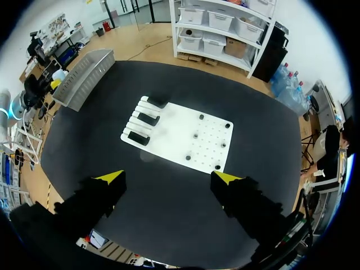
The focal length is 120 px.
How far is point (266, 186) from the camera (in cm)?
24.6
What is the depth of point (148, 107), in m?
0.352
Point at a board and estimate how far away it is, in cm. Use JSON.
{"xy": [180, 131], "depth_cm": 31.9}
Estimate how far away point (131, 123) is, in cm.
33.6
